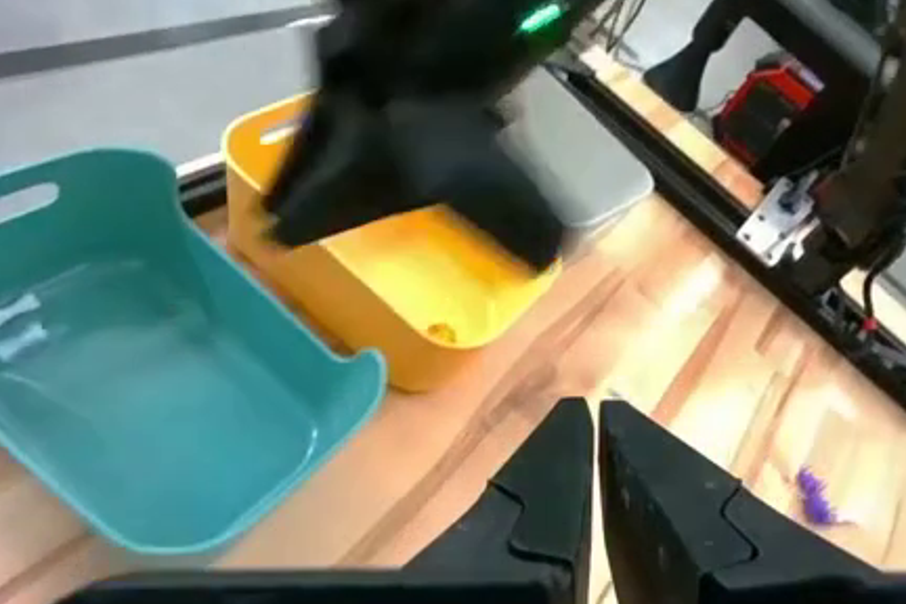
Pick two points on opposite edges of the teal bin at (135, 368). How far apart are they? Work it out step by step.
Actual size ≈ 13.9 cm
Opposite edges: (5, 445), (199, 233)
Size in pixels = √((199 − 5)² + (445 − 233)²) = 287 px
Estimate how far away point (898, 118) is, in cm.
50.5
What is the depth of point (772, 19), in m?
0.94
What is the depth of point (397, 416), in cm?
42.6
